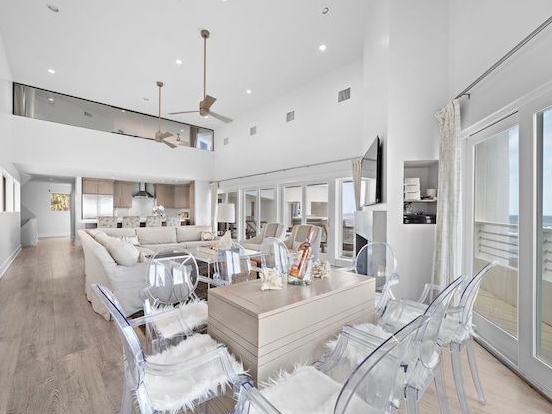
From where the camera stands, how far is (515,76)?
2168 mm

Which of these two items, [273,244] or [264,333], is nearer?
[264,333]

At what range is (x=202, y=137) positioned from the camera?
32.0 ft

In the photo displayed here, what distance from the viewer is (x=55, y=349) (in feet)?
7.58

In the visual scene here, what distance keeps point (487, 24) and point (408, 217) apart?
2.08m

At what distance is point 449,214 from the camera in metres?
2.87

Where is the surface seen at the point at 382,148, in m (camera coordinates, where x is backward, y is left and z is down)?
(-3.45, -1.42, -0.78)

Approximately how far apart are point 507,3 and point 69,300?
5.94 meters

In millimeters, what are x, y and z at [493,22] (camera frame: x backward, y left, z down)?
(-2441, -2037, -1730)

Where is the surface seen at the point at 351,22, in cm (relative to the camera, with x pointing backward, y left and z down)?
(-437, -128, -313)

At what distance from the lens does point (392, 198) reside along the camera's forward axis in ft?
10.6

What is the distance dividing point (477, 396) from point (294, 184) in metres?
5.66

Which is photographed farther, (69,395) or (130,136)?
(130,136)

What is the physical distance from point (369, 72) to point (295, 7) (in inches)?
60.9

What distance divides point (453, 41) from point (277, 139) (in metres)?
4.77

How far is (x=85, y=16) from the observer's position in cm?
415

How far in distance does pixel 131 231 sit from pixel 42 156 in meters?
3.26

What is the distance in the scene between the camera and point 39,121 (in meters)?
6.57

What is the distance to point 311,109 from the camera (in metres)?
6.42

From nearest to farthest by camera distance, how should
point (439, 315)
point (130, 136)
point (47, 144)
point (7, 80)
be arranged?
point (439, 315) → point (7, 80) → point (47, 144) → point (130, 136)

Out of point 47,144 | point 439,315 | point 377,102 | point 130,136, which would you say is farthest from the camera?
point 130,136

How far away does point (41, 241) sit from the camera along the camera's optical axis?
9.63 m

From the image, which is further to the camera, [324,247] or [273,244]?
[324,247]
